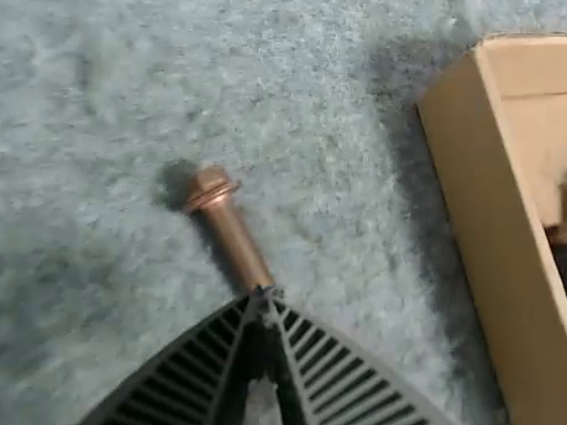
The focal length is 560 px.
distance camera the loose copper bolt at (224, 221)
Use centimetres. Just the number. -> 17.1
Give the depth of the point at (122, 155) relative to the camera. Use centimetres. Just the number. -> 17.7
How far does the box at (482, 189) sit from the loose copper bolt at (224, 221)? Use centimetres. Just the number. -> 9.1
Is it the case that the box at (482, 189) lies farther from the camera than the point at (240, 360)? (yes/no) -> Yes.
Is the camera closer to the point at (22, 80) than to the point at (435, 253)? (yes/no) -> Yes.
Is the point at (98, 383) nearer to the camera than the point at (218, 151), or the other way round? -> point at (98, 383)
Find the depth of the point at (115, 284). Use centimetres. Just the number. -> 16.5
